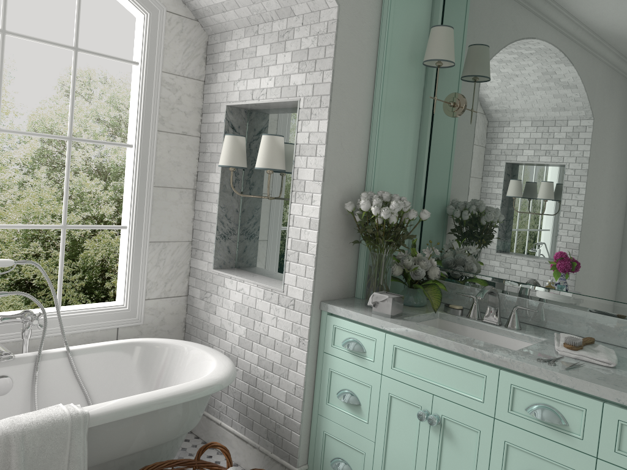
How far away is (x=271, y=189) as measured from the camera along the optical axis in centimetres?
350

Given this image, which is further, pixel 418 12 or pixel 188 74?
pixel 188 74

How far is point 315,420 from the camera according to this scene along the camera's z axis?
9.95 ft

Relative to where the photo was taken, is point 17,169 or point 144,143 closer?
point 144,143

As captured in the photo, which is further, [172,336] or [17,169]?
[17,169]

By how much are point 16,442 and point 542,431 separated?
2.01m

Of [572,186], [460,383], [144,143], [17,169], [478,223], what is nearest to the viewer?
[460,383]

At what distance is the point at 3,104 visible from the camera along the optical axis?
7420mm

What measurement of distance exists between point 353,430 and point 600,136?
195cm

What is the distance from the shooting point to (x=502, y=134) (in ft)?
10.0

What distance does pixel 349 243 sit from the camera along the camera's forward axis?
124 inches

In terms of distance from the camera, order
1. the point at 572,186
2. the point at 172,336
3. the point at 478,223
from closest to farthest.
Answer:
the point at 572,186 < the point at 478,223 < the point at 172,336

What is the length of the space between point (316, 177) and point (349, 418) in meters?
1.29

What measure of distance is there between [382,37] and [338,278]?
1406mm

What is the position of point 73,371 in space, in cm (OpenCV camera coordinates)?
(-132, 88, 299)

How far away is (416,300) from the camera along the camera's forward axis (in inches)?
121

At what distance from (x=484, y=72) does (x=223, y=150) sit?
1627 millimetres

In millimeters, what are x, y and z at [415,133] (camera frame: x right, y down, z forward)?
(638, -495, 3397)

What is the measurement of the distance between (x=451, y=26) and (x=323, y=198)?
1213 mm

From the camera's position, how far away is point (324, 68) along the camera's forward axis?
2.94 m

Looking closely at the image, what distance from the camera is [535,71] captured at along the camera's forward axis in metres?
2.94

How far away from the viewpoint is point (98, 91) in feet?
27.3

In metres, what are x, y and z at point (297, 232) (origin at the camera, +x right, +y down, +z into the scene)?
(-0.09, 0.12, 3.05)
